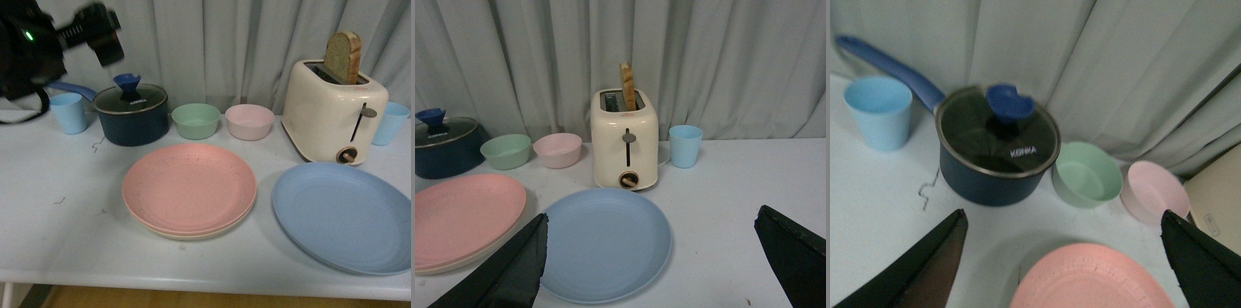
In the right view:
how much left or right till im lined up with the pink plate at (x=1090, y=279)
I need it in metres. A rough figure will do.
From here, 0.06 meters to the right.
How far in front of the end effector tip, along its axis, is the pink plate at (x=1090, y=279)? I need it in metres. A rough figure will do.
The pink plate at (x=1090, y=279): 0.13 meters.
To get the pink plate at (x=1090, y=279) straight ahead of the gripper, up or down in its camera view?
Direction: down.
